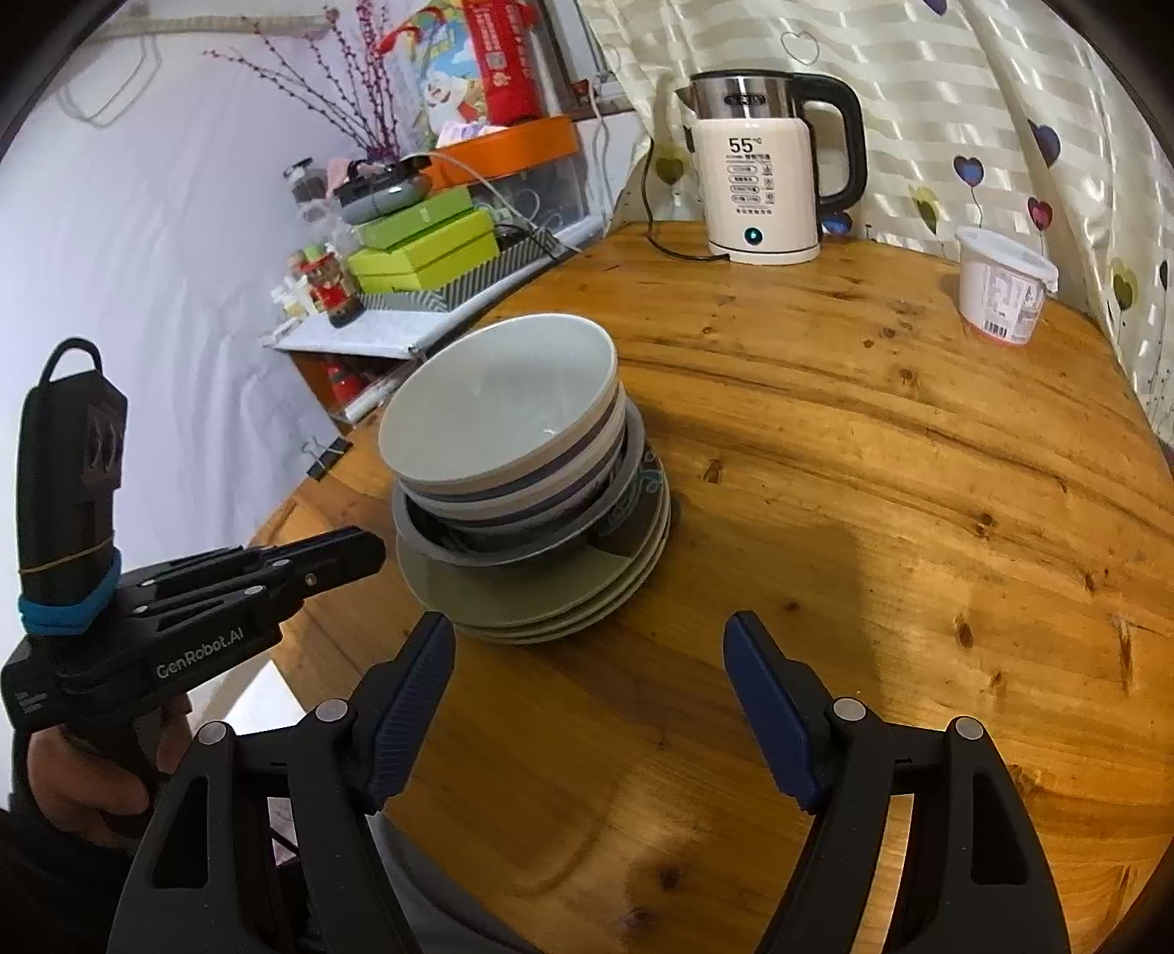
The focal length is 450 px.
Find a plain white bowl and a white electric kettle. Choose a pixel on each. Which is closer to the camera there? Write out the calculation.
Plain white bowl: at (470, 395), depth ≈ 21.8 cm
White electric kettle: at (752, 140), depth ≈ 33.6 cm
Comparison: 21.8 < 33.6
Answer: plain white bowl
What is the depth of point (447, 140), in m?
0.556
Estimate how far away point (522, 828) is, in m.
0.155
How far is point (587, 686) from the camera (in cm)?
19.5
